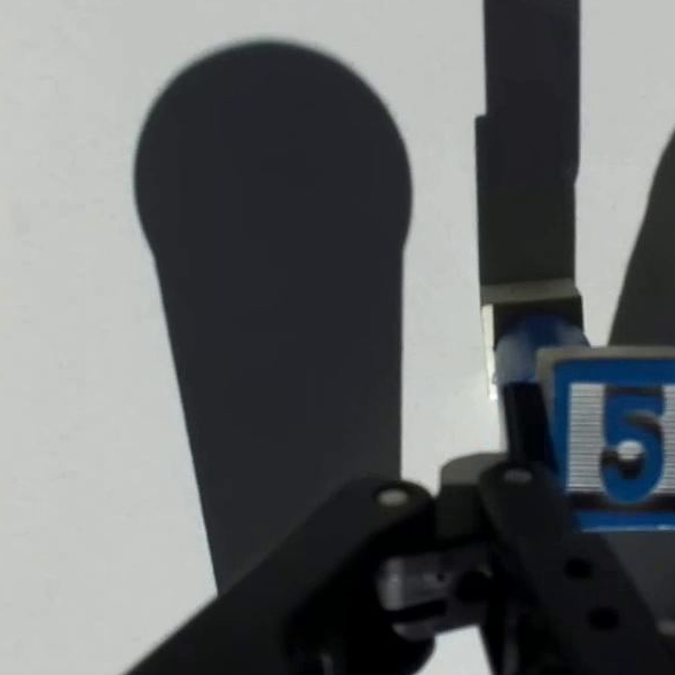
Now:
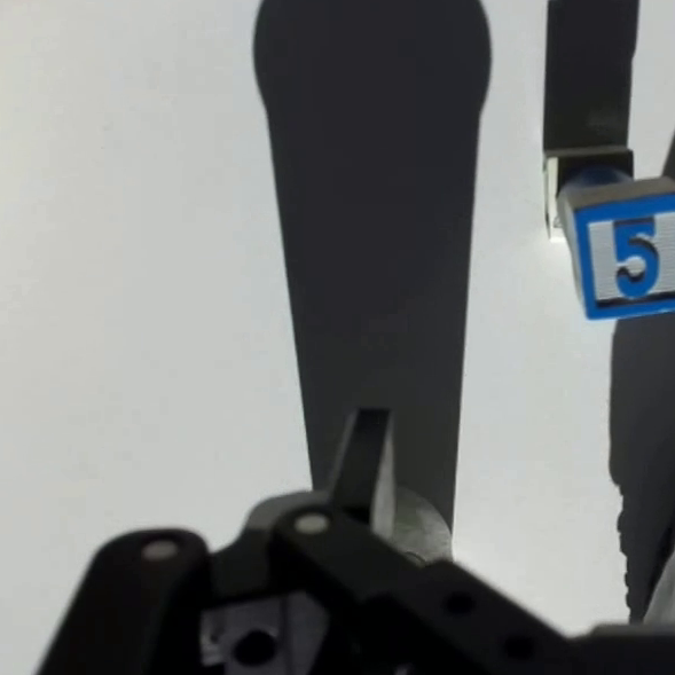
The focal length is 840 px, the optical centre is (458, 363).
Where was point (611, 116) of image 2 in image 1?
[555, 244]
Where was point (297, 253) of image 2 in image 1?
[200, 413]
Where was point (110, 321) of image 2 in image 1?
out of view
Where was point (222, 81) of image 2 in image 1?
[101, 225]
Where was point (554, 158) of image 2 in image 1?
[490, 304]
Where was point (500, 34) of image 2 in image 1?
[420, 160]
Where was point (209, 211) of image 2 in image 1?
[94, 370]
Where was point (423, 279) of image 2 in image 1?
[349, 435]
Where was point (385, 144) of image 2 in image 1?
[295, 288]
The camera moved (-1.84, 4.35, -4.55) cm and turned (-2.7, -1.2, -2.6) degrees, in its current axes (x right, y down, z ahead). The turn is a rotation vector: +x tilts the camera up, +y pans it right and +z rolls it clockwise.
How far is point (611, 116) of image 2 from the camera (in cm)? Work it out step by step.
Same point in image 1: (555, 244)
Lens distortion: small
Without the rotation = (555, 244) rotated by (2.7, 1.2, 2.6) degrees = (580, 208)
Parallax in y = 208 - 116 = 92 px
Pixels from centre = 208 - 363 = -155 px
Depth = (focal length × move down - pixels from centre × move ahead) / parallax = (840 × 4.35 - (-155) × (-4.55)) / 92 = (3654 - 705.25) / 92 = 2948.75 / 92 = 32.1 cm
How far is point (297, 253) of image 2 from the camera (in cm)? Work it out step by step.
Same point in image 1: (200, 413)
Lens distortion: small
Without the rotation = (200, 413) rotated by (2.7, 1.2, 2.6) degrees = (218, 362)
Parallax in y = 362 - 253 = 109 px
Pixels from centre = 362 - 363 = -1 px
Depth = (focal length × move down - pixels from centre × move ahead) / parallax = (840 × 4.35 - (-1) × (-4.55)) / 109 = (3654 - 4.55) / 109 = 3649.45 / 109 = 33.5 cm
